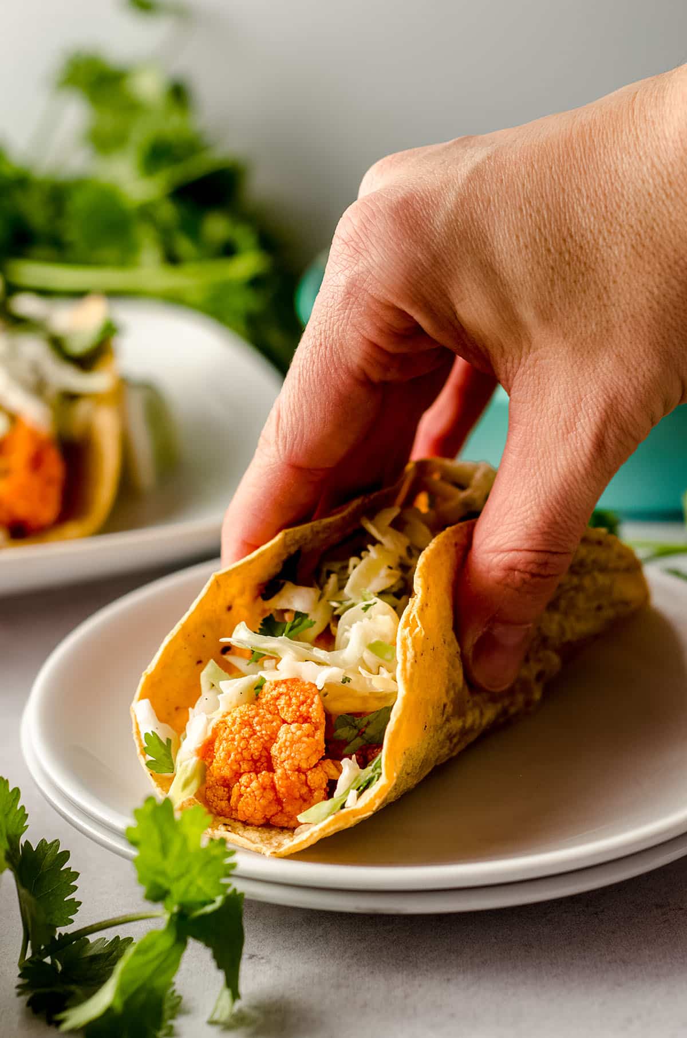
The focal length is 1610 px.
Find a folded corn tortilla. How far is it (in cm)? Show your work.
Pixel: (418, 643)
Edge pixels: (136, 730), (634, 559)
Apparent span = sqrt((634 - 136)^2 + (730 - 559)^2) = 527 px
True span ≈ 12.6 cm
Distance from the camera = focal length * true span / apparent span = 1610 * 12.6 / 527 = 38.5 cm
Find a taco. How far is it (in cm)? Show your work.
Pixel: (348, 663)
Edge pixels: (153, 775), (601, 530)
Apparent span = sqrt((601 - 153)^2 + (775 - 530)^2) = 511 px
True span ≈ 11.8 cm
Distance from the camera = focal length * true span / apparent span = 1610 * 11.8 / 511 = 37.2 cm
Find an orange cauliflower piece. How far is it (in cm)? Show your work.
Pixel: (270, 757)
Edge pixels: (238, 820), (307, 682)
Apparent span = sqrt((307 - 238)^2 + (820 - 682)^2) = 154 px
True span ≈ 3.4 cm
Distance from the camera = focal length * true span / apparent span = 1610 * 3.4 / 154 = 35.5 cm
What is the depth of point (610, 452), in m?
0.355
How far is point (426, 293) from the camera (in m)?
0.364
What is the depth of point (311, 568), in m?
0.408
